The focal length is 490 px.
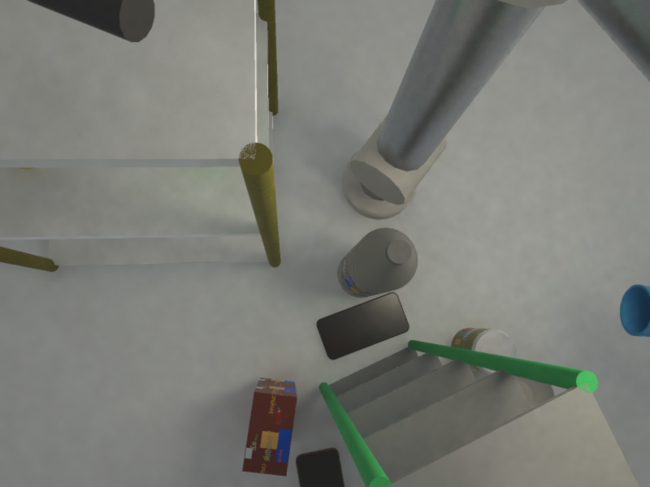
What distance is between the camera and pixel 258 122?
0.618 meters

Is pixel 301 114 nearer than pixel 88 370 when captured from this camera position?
No

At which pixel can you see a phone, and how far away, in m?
(362, 325), 0.885 m

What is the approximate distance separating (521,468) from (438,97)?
340 mm

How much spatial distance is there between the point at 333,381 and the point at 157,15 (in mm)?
689

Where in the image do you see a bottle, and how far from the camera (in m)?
(378, 264), 0.635 m

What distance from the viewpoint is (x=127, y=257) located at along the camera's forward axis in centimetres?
86.1

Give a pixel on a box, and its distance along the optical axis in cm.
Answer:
[270,427], 69.2 cm

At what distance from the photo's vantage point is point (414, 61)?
0.490 m

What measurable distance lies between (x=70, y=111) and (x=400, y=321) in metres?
0.691

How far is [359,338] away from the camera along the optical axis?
88.2 centimetres

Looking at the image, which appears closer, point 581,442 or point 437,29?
point 581,442

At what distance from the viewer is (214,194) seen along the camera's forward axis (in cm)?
60.0

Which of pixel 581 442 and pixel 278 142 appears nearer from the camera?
pixel 581 442

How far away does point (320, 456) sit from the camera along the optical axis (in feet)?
2.777

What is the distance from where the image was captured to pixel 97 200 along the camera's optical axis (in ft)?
1.929

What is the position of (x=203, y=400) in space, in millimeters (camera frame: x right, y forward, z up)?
(-210, 853, -272)

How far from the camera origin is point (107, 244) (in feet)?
2.828

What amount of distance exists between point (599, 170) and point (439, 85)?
2.176 ft

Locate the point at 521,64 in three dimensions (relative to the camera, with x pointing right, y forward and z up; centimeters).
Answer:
(39.7, 99.7, 36.3)
